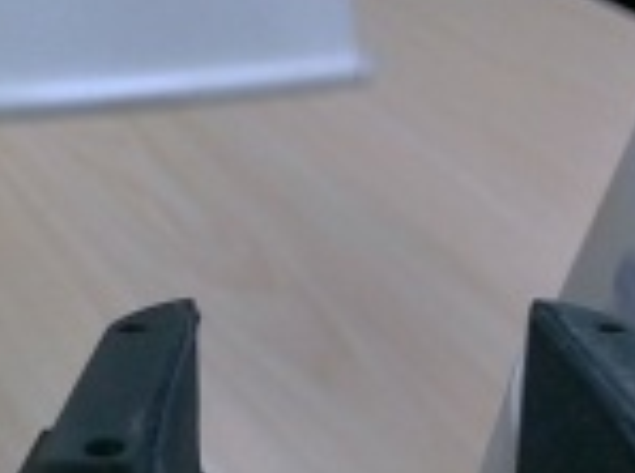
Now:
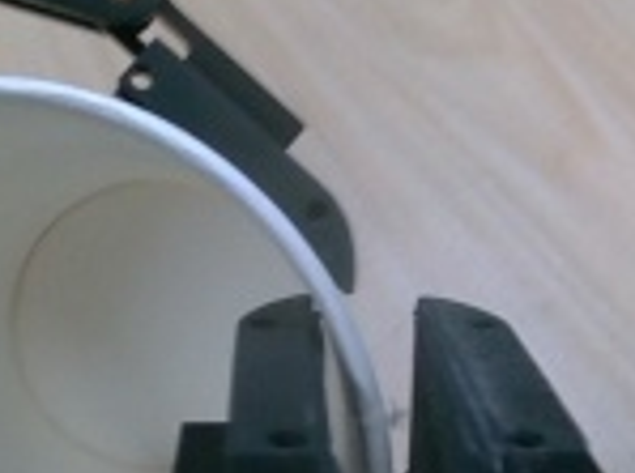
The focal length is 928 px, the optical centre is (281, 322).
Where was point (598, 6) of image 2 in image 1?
[346, 259]
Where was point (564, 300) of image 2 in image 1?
[330, 469]
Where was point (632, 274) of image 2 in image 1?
[381, 451]
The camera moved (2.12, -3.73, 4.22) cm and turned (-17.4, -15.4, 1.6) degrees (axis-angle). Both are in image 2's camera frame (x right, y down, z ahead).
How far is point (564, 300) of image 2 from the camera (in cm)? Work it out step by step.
Same point in image 1: (330, 469)
Lens distortion: small
Without the rotation = (330, 469) rotated by (17.4, 15.4, -1.6) degrees = (592, 178)
Disparity in y = 178 − 300 = -122 px
Pixels from centre = 178 − 322 = -144 px
Depth = (focal length × move down − pixels from centre × move ahead) / disparity = (928 × (-3.73) − (-144) × 4.22) / (-122) = (-3461.44 − (-607.68)) / (-122) = -2853.76 / (-122) = 23.4 cm
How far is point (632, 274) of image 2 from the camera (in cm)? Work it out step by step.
Same point in image 1: (381, 451)
Lens distortion: small
Without the rotation = (381, 451) rotated by (17.4, 15.4, -1.6) degrees = (650, 157)
Disparity in y = 157 − 274 = -117 px
Pixels from centre = 157 − 322 = -165 px
Depth = (focal length × move down − pixels from centre × move ahead) / disparity = (928 × (-3.73) − (-165) × 4.22) / (-117) = (-3461.44 − (-696.3)) / (-117) = -2765.14 / (-117) = 23.6 cm
